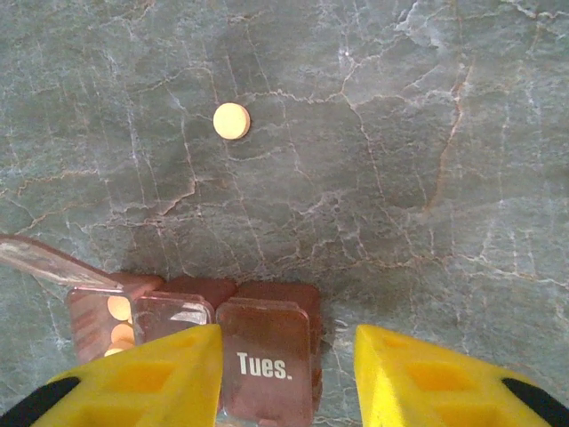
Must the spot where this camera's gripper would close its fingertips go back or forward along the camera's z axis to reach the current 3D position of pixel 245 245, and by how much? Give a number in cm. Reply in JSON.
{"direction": "forward", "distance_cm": 2.7}

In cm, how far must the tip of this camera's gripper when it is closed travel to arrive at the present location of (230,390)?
2.9

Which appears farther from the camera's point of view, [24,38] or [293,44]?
[24,38]

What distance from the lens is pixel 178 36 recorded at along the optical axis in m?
0.114

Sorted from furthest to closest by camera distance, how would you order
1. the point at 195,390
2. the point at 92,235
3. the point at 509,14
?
the point at 92,235 → the point at 509,14 → the point at 195,390

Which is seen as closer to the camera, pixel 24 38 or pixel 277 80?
pixel 277 80

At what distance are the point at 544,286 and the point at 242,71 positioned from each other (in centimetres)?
11.1

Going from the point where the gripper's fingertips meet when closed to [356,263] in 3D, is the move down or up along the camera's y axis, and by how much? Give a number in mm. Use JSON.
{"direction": "up", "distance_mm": 18}

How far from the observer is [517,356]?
104 millimetres

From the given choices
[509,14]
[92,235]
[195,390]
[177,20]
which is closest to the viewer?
[195,390]

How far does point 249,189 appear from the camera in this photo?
117mm

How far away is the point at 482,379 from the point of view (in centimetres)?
6.3

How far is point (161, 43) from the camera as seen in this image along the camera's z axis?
0.116 metres

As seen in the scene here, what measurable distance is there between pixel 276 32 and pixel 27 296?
15.2 cm

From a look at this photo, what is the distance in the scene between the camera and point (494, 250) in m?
0.101

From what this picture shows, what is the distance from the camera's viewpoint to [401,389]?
60 millimetres

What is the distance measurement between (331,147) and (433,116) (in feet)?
0.100

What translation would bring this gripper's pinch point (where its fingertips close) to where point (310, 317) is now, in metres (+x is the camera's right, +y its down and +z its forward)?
(0.006, -0.005, 0.005)

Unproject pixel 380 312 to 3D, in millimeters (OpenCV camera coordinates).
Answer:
(30, 33, 112)

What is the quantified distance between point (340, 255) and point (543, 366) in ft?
0.222

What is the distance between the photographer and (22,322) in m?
0.155

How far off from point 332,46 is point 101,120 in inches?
3.41

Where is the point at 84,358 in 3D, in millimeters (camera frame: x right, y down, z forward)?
(-72, 52, 121)

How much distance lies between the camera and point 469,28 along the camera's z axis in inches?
3.67

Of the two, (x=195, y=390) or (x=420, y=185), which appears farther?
(x=420, y=185)

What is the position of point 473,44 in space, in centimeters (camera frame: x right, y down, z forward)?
(5.0, -4.5, 9.3)

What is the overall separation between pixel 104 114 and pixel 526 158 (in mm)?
138
